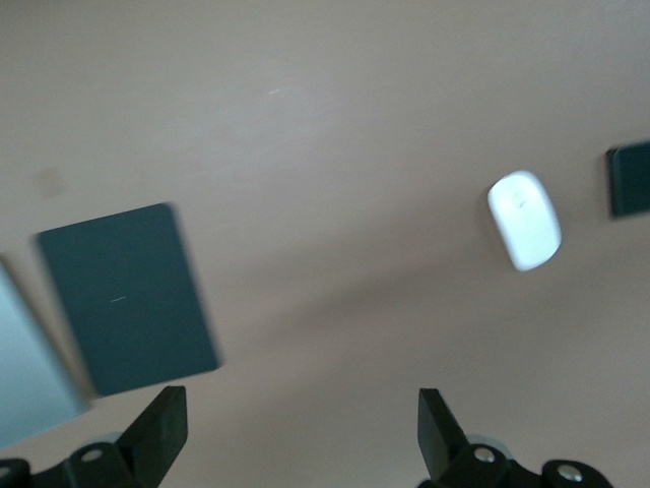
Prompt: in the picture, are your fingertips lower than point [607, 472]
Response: No

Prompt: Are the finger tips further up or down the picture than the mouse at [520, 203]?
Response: Down

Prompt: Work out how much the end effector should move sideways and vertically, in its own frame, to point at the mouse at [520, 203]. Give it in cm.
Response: Right: 22.9cm, then up: 8.8cm

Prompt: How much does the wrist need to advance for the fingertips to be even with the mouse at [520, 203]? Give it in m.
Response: 0.291m

